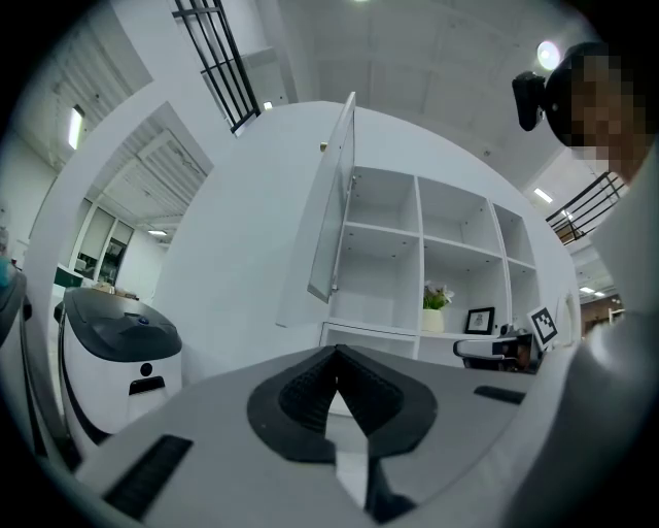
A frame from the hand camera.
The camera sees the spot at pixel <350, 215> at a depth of 79.9 centimetres.
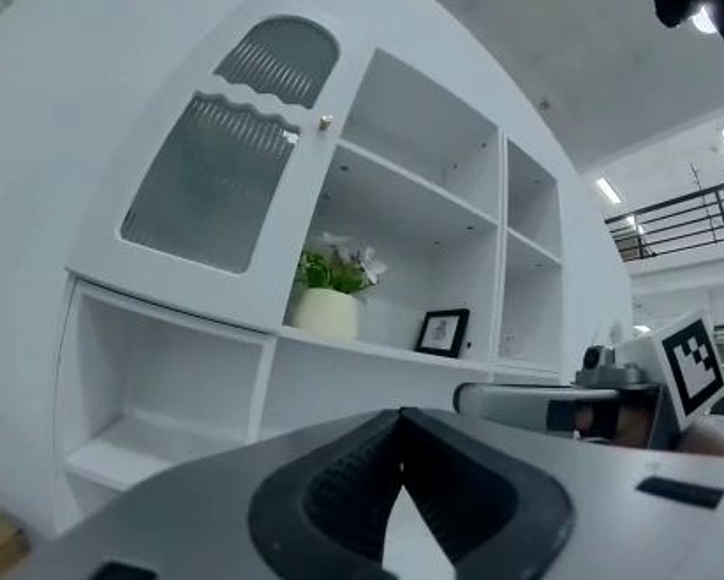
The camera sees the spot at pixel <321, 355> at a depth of 60.3 centimetres.
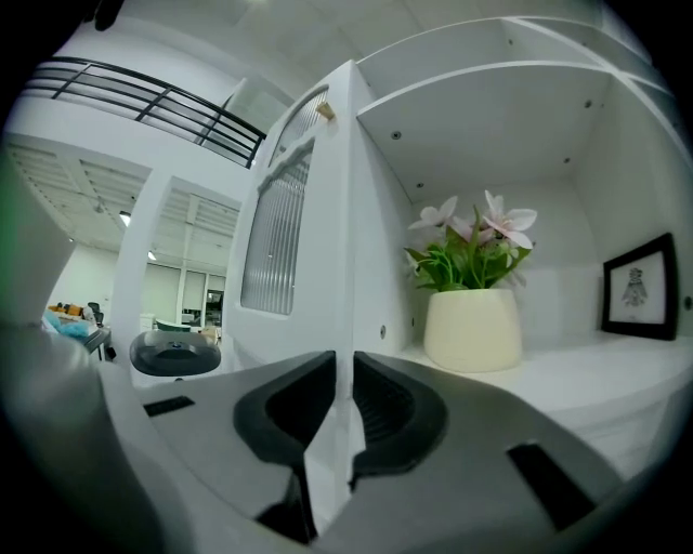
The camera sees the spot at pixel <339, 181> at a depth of 14.5 centimetres.
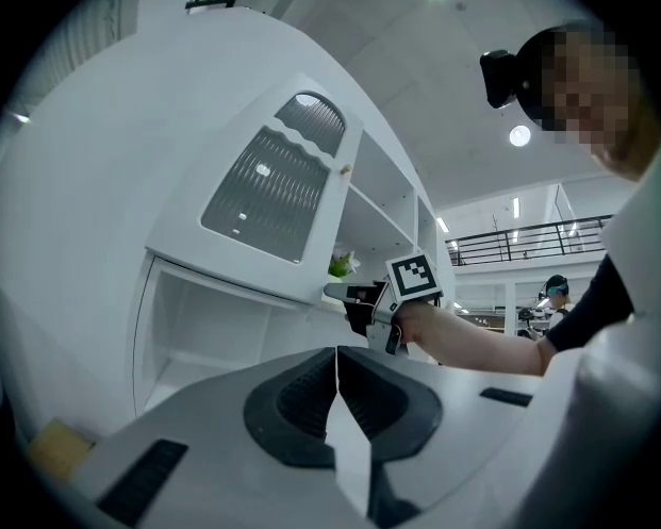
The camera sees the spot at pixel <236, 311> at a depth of 41.6 centimetres.
